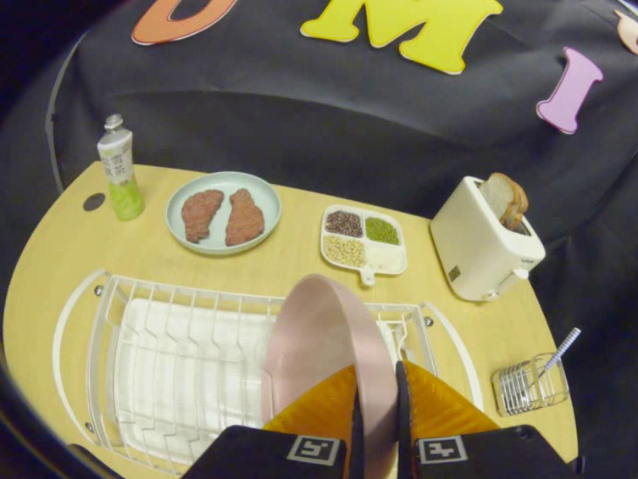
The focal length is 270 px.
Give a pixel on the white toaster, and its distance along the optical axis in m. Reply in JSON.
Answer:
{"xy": [482, 248], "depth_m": 0.378}

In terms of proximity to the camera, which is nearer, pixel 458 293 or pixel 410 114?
pixel 458 293

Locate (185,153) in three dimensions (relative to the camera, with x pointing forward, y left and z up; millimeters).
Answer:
(570, 337, 238)

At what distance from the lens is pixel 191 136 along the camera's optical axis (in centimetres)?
54.1

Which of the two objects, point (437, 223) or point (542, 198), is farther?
point (542, 198)

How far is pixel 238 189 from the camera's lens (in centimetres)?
51.8

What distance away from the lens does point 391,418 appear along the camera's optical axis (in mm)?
83

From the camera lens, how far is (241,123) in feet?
1.726

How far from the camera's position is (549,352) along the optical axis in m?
0.373

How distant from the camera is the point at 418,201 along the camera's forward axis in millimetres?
663

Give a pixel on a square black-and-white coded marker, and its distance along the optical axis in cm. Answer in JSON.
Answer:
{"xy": [314, 449], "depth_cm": 5.5}

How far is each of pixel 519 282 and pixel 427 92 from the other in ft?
1.846

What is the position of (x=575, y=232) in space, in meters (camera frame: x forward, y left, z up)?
(0.657, -0.906, 0.052)

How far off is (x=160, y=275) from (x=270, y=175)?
14.66 inches

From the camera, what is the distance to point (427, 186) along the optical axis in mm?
631

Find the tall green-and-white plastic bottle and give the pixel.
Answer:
(119, 168)

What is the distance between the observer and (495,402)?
0.291 meters

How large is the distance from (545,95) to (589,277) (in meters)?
0.706

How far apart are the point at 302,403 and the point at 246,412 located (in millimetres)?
222

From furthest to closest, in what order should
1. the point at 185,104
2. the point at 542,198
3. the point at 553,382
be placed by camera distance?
the point at 542,198 > the point at 185,104 > the point at 553,382
